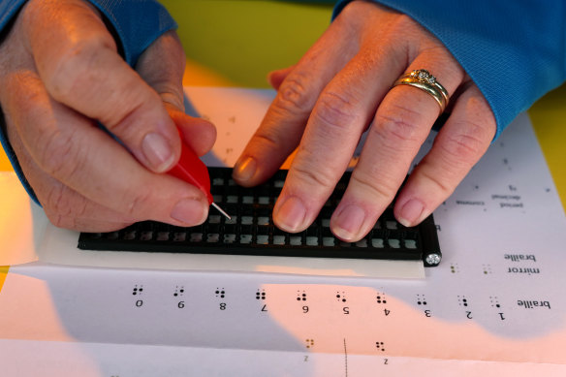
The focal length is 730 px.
| depth to the spot at pixel x=462, y=126 | 29.4 cm |
| depth of the red stylus | 26.4 cm |
| depth reading for the gold ring at x=425, y=85 | 28.9 cm |
| the spot at pixel x=425, y=318 depth estimate | 26.8 cm |
| camera range to the spot at pixel x=220, y=271 | 27.9 cm |
| depth to the spot at pixel x=543, y=220 | 30.3 cm |
| the gold ring at x=425, y=85 to the red stylus at x=195, y=173 dist | 9.8 cm |
